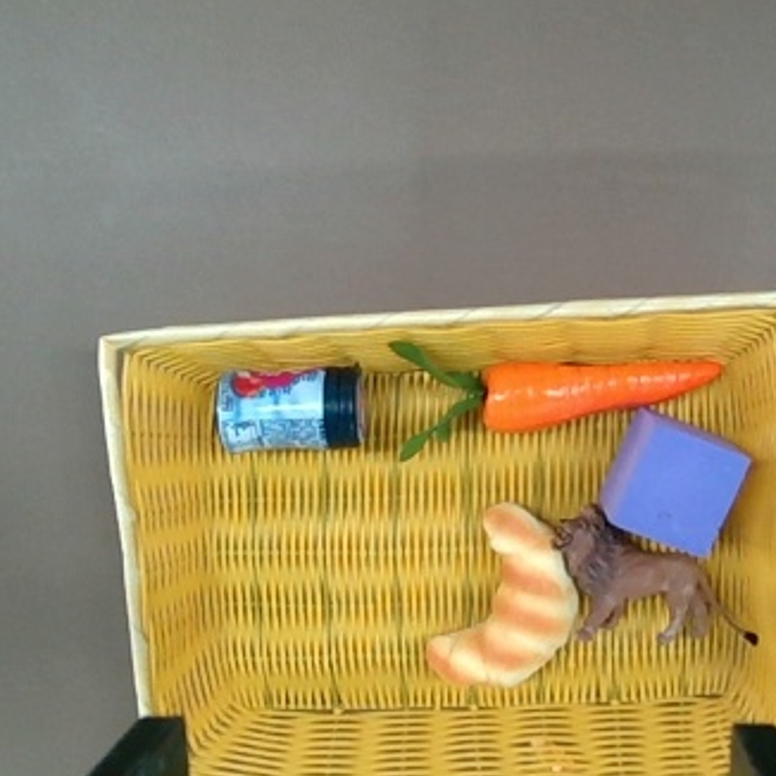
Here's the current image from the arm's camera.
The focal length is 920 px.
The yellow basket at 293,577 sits 439 millimetres from the gripper's fingertips.
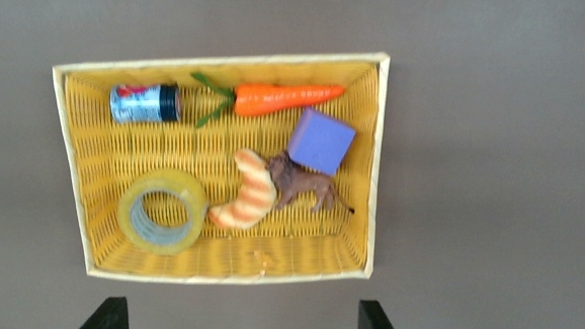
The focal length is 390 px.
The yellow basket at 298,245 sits 404 millimetres from the gripper's fingertips.
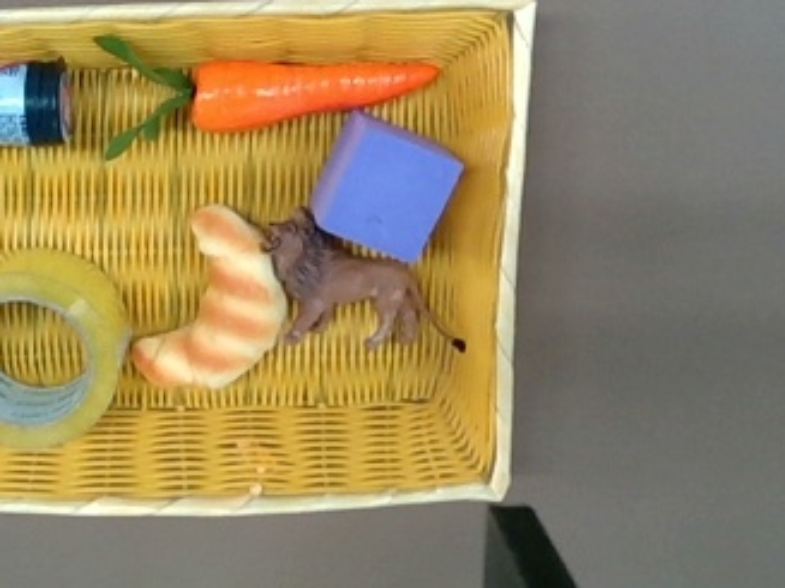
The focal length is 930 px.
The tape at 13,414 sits 423 millimetres from the gripper's fingertips.
